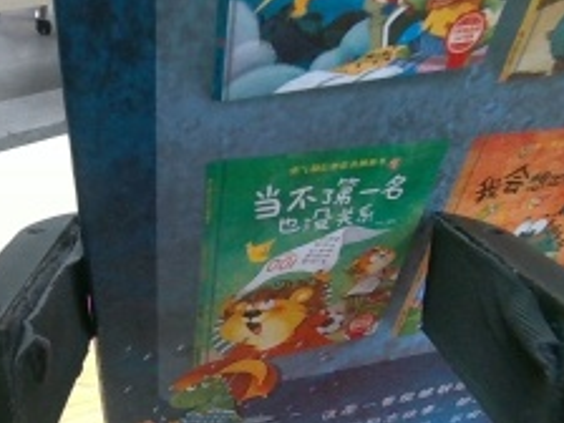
[request] What's the depth to the surface at (459, 119)?
A) 85mm
B) 133mm
[reply] A
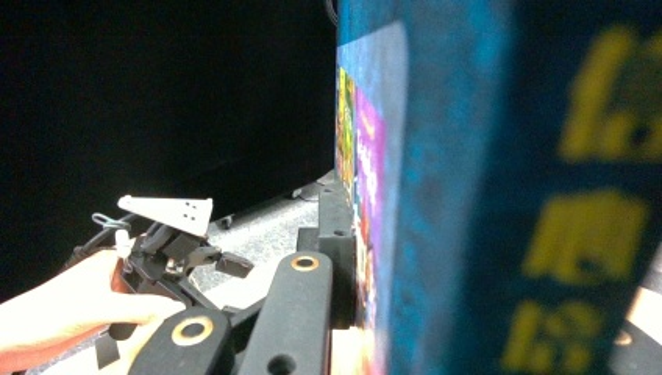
[request] What's the depth to the surface at (255, 196)?
A) 1583mm
B) 7160mm
C) 2618mm
D) 4329mm
[reply] A
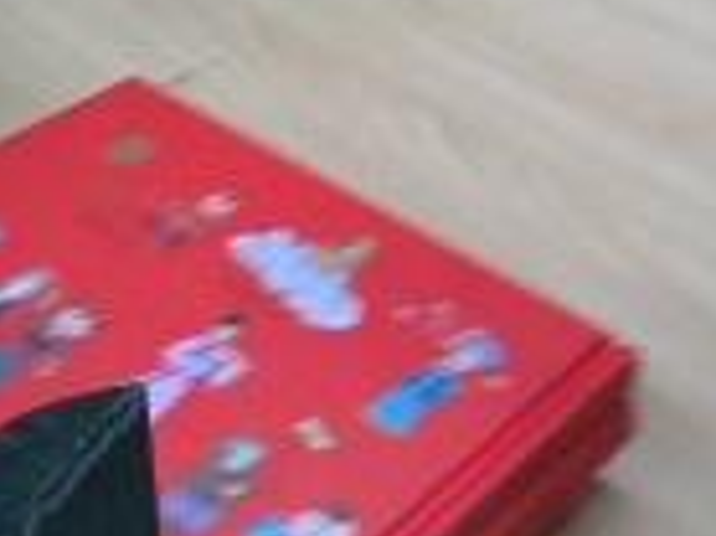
[request] What's the depth to the surface at (254, 353)?
A) 369mm
B) 576mm
C) 236mm
[reply] C
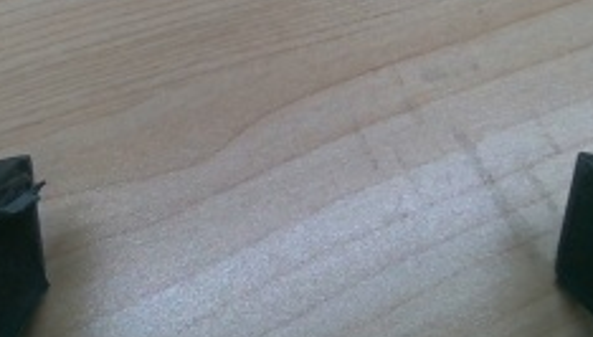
[request] What's the depth to the surface at (383, 206)?
A) 61mm
B) 106mm
[reply] B
